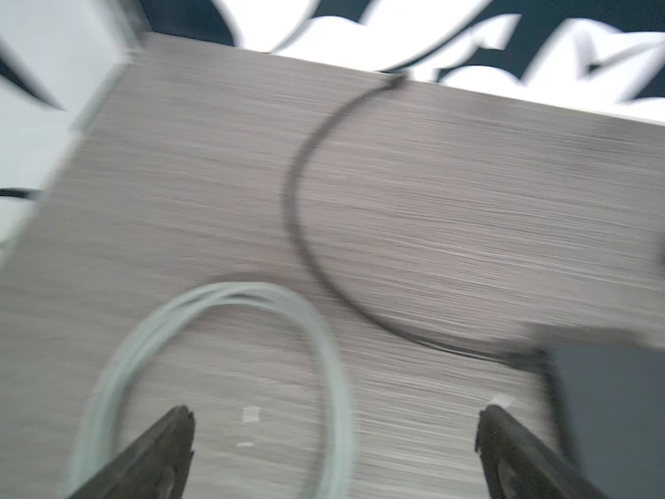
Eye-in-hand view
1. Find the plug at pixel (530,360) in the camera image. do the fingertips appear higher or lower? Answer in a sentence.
In the camera image, the fingertips appear lower than the plug at pixel (530,360).
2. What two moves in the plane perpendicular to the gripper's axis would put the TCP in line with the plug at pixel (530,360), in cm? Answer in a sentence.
To line the gripper up with the plug at pixel (530,360) in its own frame, it should move 15.4 centimetres right and 8.2 centimetres down.
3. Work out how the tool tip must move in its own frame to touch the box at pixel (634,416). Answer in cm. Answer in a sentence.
In the end effector's own frame, reaching the box at pixel (634,416) takes a move of 21.6 centimetres right, 10.2 centimetres down and 7.6 centimetres forward.
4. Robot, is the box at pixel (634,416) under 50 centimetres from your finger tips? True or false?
true
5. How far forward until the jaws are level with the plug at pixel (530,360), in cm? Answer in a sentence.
The remaining forward travel before the fingers are even with the plug at pixel (530,360) is 10.7 centimetres.
